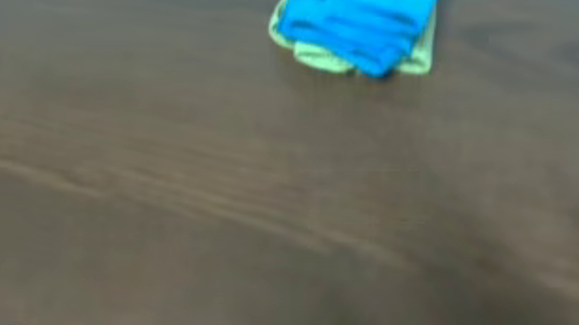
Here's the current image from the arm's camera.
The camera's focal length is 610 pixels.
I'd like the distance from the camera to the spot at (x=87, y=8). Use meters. About 0.582 m.
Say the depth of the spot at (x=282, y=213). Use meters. That's 0.417 m.
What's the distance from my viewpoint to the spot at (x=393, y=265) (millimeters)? Its depth is about 387 mm.
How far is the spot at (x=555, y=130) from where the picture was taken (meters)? Maybe 0.457 m.
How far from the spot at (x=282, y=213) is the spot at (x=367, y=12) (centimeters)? Looks like 17.9 cm.
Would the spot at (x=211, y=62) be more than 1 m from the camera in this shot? No.
